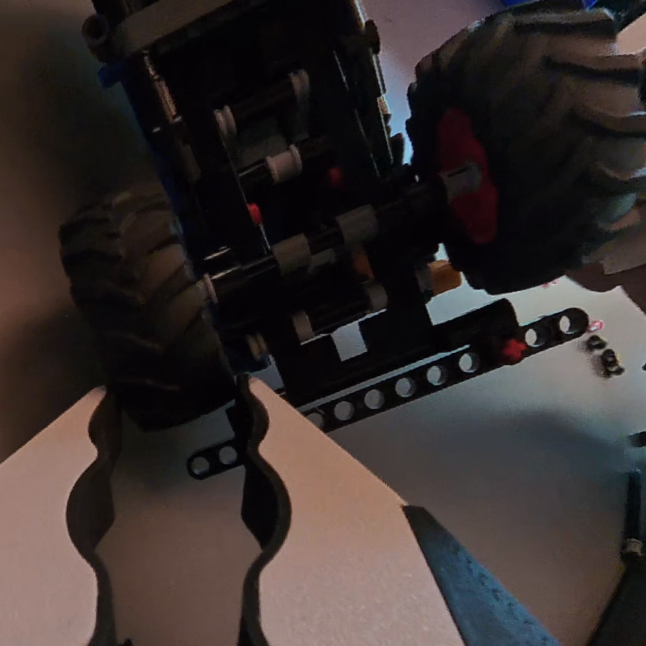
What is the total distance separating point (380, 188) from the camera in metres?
0.16

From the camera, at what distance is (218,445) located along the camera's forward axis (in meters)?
0.15

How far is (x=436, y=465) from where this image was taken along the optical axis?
0.25 metres

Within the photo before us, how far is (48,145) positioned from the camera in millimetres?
184

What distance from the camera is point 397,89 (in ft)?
1.23

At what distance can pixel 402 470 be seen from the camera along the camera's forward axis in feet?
0.76

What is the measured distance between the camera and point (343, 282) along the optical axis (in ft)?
0.52

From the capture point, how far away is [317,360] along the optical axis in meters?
0.16

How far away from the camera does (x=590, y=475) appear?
0.33 meters
